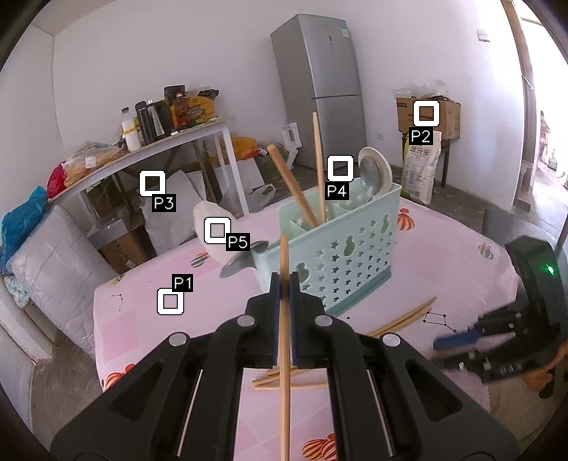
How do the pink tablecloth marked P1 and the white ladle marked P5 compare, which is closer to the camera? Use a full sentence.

From the camera's viewpoint, the closer of the pink tablecloth marked P1 and the white ladle marked P5 is the white ladle.

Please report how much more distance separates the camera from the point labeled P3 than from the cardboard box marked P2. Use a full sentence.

Compared with the cardboard box marked P2, the point labeled P3 is farther from the lens by 0.47 m.

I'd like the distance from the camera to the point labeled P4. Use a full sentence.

The point labeled P4 lies at roughly 2.09 m from the camera.

